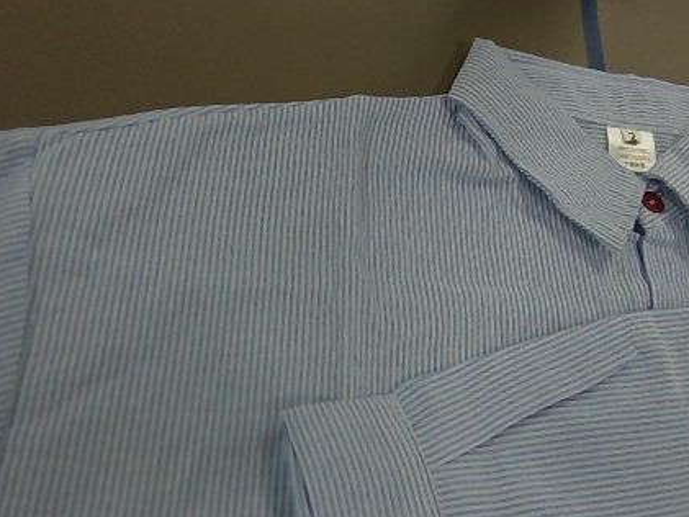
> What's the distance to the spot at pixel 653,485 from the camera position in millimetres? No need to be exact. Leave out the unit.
288
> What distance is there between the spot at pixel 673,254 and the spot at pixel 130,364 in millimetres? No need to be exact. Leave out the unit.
240
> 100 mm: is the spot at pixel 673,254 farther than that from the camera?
yes
